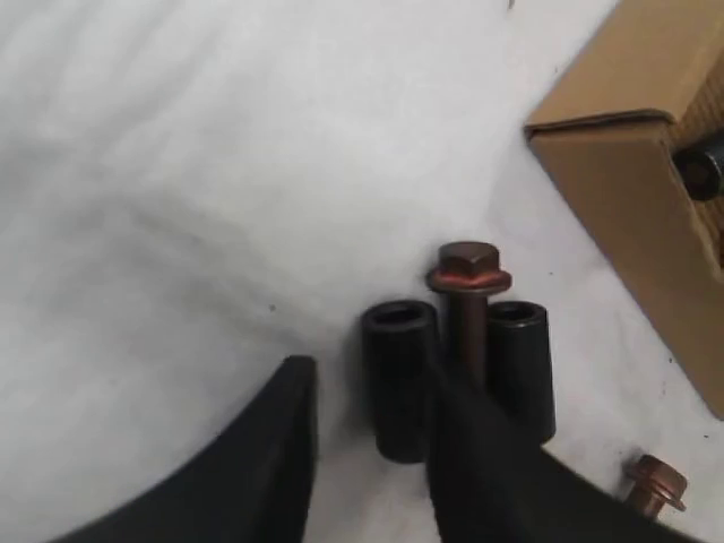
<question>Length of the straight line joining the surface at 224,284 and the surface at 526,128, in centimetres? Say it as you would aloud.</question>
<answer>Nine centimetres</answer>
<question>i need the depth for the surface at 705,42
[centimetres] Say it as you would aloud.</question>
<answer>Twelve centimetres</answer>
<question>which one is more distant the surface at 295,404 or the surface at 183,459</question>
<answer>The surface at 183,459</answer>
<question>How much distance separates the camera from the surface at 526,128, in centimetres? Say it as you would aloud.</question>
<answer>Fifteen centimetres</answer>
